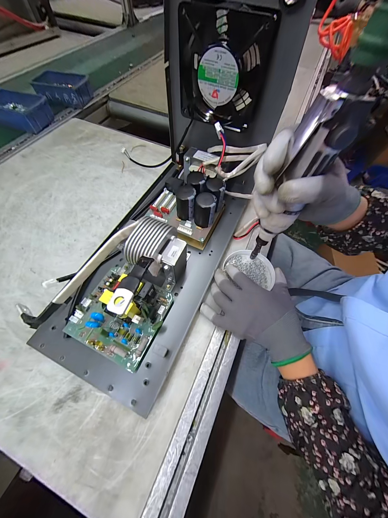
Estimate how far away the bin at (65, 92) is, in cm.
56.3
